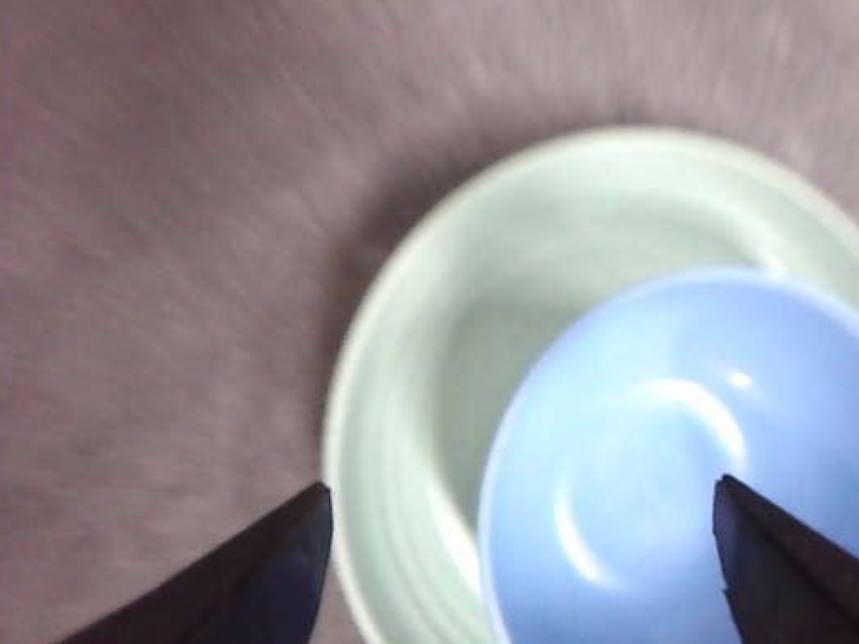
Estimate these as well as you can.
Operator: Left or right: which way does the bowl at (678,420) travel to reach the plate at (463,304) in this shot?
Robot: left
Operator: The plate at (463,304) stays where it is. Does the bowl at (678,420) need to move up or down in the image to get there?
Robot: up
